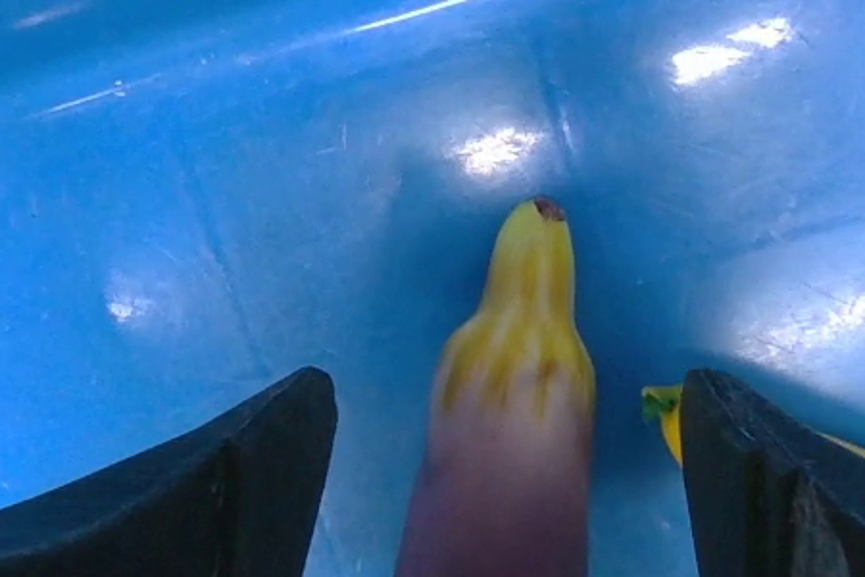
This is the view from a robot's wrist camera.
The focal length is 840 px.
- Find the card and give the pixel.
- I don't see a card.
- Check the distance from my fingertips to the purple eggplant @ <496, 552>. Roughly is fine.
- The gap between the jaw tips and the purple eggplant @ <496, 552> is about 3cm.
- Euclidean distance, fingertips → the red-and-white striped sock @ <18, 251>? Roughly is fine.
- I'd need a view that shows the red-and-white striped sock, and this one doesn't.
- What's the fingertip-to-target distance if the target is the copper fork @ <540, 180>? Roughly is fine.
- I can't spot any copper fork.
